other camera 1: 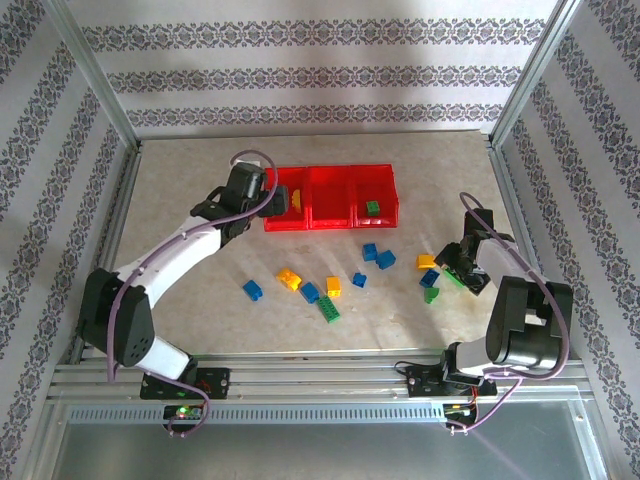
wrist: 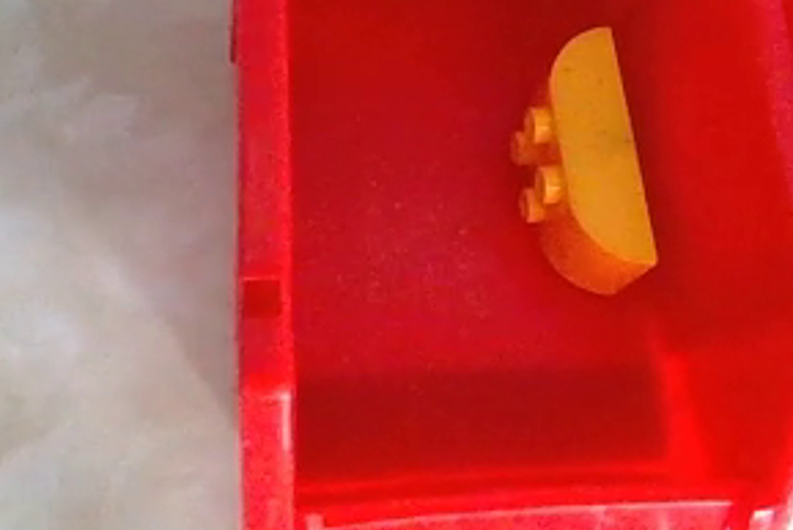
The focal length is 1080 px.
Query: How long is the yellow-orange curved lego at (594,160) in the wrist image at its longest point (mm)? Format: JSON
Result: {"value_mm": 62}
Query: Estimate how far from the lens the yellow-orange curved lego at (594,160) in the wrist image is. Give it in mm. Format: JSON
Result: {"value_mm": 267}
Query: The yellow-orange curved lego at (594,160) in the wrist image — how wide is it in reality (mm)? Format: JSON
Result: {"value_mm": 26}
